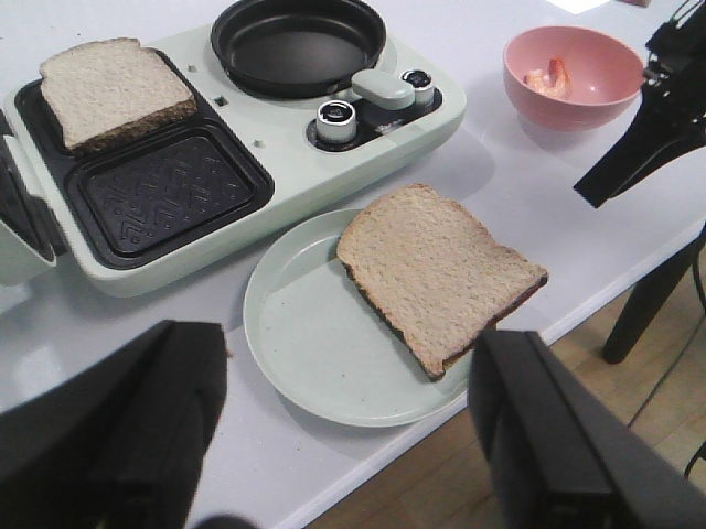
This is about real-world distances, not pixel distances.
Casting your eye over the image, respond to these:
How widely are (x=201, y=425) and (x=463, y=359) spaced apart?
1.027 ft

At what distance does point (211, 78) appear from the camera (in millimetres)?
498

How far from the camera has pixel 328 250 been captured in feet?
1.456

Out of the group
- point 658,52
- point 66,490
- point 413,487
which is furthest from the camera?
point 413,487

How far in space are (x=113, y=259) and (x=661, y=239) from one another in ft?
1.431

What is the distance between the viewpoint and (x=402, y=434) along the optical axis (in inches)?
13.86

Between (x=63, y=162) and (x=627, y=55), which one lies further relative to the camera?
(x=627, y=55)

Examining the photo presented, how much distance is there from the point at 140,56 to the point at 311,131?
186 mm

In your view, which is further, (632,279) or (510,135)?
(510,135)

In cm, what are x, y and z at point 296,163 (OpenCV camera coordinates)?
(-4.6, -6.1, 43.1)

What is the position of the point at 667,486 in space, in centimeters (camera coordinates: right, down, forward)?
(4.0, 3.1, 6.9)

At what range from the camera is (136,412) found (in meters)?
0.084

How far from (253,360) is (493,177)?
0.909 ft

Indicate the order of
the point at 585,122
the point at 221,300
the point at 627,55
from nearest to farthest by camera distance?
the point at 221,300 → the point at 585,122 → the point at 627,55

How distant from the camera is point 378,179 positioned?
1.536 ft

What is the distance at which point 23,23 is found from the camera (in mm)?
657

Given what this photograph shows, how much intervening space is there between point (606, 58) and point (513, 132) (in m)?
0.121

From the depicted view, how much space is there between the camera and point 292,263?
1.418 ft

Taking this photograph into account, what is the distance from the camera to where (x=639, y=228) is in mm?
471

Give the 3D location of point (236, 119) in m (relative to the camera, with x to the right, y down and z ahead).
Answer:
(-0.100, -0.103, 0.463)

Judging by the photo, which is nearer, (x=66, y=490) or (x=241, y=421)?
(x=66, y=490)

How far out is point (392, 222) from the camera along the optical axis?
424 mm

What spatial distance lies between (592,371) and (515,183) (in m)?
0.913
